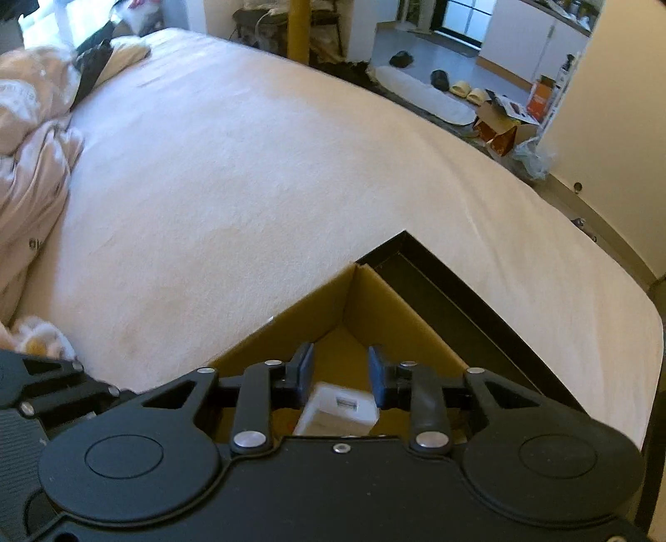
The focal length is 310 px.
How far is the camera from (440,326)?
31.2cm

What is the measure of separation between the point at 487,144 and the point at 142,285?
1.461 meters

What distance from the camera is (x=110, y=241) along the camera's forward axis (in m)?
0.328

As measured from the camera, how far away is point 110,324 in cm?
27.4

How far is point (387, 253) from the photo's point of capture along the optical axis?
1.115ft

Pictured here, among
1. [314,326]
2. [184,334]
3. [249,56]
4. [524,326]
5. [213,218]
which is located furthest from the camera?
[249,56]

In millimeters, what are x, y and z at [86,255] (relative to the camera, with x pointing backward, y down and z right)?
(-314, -29, -344)

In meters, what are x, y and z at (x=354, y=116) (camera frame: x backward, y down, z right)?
(-0.503, -0.286, 0.024)

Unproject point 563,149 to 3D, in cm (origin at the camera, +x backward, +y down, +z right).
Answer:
(-103.5, -56.5, 98.4)

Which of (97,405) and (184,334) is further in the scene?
(184,334)

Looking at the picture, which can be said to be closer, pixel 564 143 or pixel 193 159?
pixel 193 159

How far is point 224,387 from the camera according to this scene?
0.274ft

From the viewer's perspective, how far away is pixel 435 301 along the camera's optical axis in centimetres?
32.6

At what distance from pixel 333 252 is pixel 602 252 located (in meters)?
0.458

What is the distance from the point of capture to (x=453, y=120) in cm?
132.1

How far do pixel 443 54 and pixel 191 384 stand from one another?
9.068 ft

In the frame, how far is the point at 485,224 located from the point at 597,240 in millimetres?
1211

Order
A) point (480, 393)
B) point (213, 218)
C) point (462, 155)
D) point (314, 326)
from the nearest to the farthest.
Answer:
point (480, 393)
point (314, 326)
point (213, 218)
point (462, 155)

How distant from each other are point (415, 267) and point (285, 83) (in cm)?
49.7

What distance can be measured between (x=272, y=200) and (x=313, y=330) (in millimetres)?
200

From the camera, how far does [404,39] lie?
2.068m

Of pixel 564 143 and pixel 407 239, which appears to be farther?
pixel 564 143

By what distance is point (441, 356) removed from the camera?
0.201 meters
